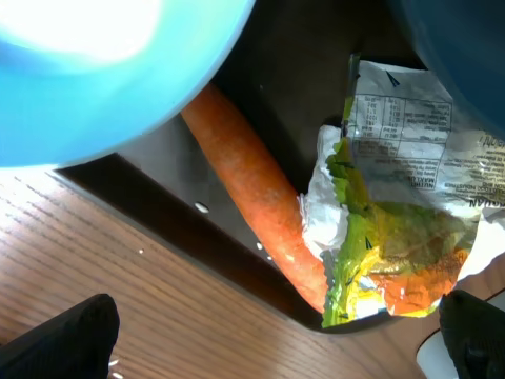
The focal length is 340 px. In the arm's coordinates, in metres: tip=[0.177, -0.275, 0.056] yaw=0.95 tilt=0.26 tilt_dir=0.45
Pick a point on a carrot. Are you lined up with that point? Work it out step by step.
Carrot: at (261, 191)
Spot straight below the gripper: (251, 220)
Error right in the image ≈ 0.004 m
Error up in the image ≈ 0.012 m
Image right, in the arm's axes = (cos(yaw), sin(yaw)) = (cos(0.95), sin(0.95)) = (0.582, 0.813)
Image up, in the arm's axes = (-sin(yaw), cos(yaw)) = (-0.813, 0.582)
Move = error right × image right + error up × image up = 0.004 × (0.582, 0.813) + 0.012 × (-0.813, 0.582) = (-0.007, 0.010) m
New position = tip + move = (0.177, -0.275) + (-0.007, 0.010) = (0.170, -0.265) m
Distance to move = √((-0.007)² + 0.010²) = 0.012 m
Lined up (within 0.02 m)? 0.012 < 0.02, so yes
